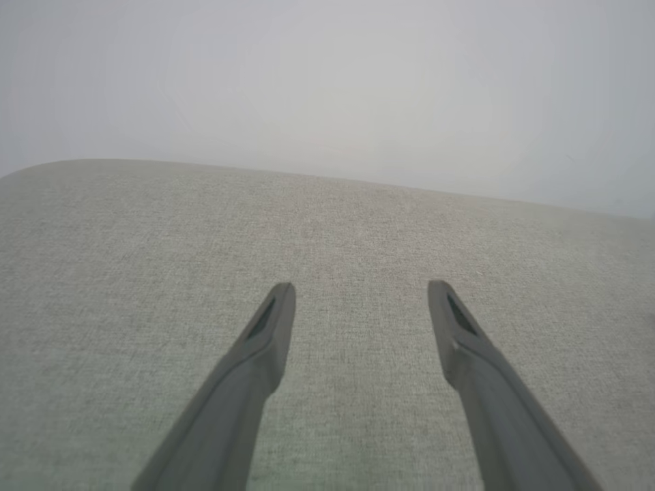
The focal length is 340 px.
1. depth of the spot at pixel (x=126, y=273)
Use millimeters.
Approx. 230 millimeters.
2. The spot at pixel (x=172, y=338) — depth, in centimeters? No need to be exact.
Approx. 19 centimeters.
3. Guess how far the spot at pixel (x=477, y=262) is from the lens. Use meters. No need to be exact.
Approx. 0.24 meters.
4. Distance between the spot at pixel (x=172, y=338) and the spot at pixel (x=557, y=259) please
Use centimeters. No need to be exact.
Approx. 27 centimeters.
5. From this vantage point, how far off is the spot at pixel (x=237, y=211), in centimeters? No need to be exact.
Approx. 29 centimeters.
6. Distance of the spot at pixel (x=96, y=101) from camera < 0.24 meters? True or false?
False.
